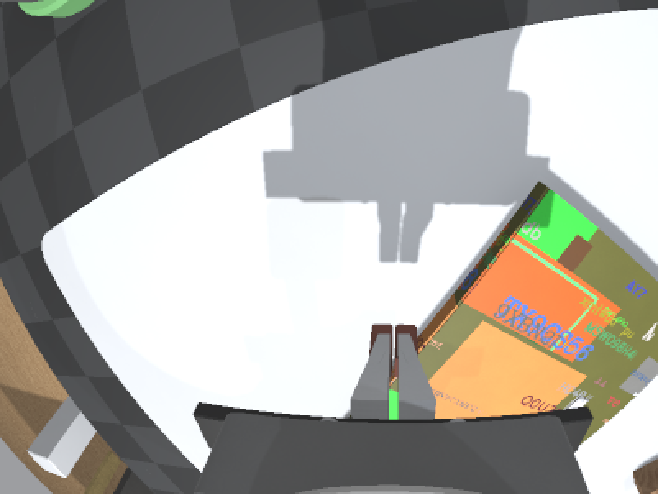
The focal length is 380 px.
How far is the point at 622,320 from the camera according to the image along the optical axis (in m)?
0.148

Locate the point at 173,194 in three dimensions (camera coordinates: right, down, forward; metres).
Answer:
(-0.078, -0.025, 0.175)

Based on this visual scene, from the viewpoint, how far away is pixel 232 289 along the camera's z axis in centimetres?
19.1

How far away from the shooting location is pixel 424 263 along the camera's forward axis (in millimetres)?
167

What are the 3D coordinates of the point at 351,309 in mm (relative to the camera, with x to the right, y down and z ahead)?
(11, 31, 183)

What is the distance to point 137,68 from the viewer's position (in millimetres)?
153

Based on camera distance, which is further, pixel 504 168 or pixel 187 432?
pixel 187 432

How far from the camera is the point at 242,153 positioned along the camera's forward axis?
16.1cm

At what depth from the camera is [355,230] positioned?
0.546ft

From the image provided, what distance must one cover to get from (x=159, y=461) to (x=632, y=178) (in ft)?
1.371

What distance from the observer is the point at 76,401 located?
11.13 inches

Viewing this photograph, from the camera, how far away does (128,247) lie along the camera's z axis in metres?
0.194

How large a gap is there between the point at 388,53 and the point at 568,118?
81 millimetres

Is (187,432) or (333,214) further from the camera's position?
(187,432)

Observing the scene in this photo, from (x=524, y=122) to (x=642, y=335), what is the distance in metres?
0.137

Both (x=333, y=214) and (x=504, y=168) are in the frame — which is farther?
(x=333, y=214)

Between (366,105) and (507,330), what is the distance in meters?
0.121

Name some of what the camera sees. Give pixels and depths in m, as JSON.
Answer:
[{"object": "cube", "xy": [653, 481], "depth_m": 0.193}, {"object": "book", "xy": [550, 324], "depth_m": 0.156}]
